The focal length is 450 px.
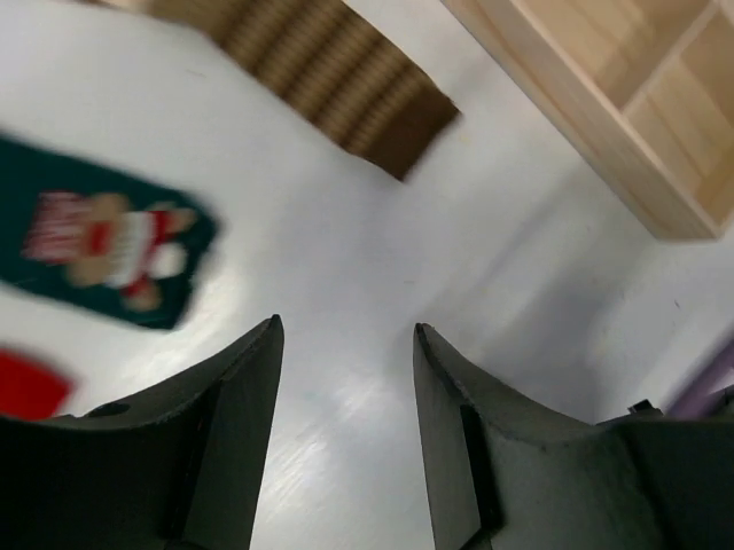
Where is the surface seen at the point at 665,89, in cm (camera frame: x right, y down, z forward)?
(23.4, -14.7, 34.6)

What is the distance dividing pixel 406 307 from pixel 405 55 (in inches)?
6.81

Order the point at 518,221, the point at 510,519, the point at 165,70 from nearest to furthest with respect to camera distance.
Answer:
the point at 510,519 → the point at 165,70 → the point at 518,221

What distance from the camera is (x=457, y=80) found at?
318 millimetres

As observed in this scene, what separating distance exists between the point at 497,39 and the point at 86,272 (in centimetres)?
30.7

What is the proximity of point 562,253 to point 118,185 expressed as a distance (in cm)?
31.0

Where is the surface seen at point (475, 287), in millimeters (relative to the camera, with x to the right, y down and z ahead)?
(80, 7, 328)

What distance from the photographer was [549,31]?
0.324m

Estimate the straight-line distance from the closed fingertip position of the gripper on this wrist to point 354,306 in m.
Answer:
0.163

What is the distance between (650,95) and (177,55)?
1.136 ft

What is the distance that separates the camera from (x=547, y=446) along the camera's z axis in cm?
4.3

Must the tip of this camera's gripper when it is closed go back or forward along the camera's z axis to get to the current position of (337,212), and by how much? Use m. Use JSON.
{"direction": "forward", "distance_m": 0.157}

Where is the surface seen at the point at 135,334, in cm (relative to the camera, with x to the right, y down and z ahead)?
(-14.7, 3.6, 28.6)

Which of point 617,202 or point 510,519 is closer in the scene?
point 510,519

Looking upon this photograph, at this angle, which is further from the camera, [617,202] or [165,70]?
[617,202]

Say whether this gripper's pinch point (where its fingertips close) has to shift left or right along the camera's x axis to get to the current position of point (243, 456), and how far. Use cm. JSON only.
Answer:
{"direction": "left", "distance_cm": 2.2}

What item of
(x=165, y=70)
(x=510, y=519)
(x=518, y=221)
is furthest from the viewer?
(x=518, y=221)

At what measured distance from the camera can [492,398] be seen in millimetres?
86

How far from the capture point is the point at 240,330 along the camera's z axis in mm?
298

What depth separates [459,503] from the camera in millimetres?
79

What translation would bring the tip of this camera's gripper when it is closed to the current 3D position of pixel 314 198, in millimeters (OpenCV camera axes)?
(-28, -71, 154)

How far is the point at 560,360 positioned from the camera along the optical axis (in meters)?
0.344

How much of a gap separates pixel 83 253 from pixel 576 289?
342 millimetres

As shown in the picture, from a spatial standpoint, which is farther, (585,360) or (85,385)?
(585,360)

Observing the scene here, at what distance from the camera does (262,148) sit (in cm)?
29.5

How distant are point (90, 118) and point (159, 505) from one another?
0.285 metres

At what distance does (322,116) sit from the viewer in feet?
0.966
